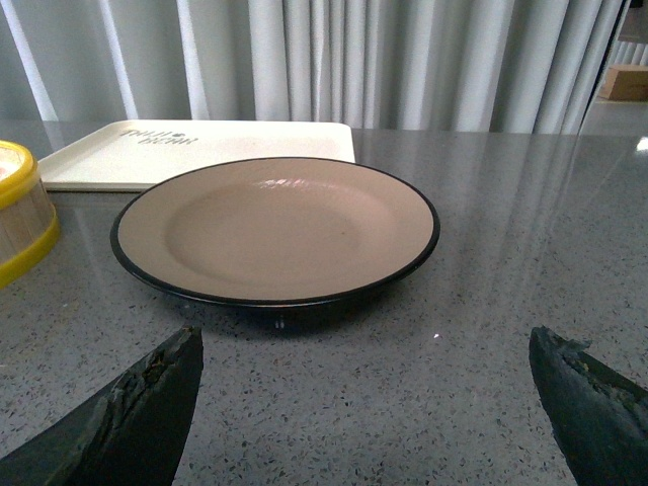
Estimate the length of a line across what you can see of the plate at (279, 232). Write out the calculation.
Actual size ≈ 21.1 cm
Edge pixels: (112, 241), (438, 223)
Size in pixels = sqrt((438 - 112)^2 + (241 - 223)^2) = 326 px
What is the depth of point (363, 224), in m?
0.320
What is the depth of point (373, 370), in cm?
22.4
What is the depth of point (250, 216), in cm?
34.3
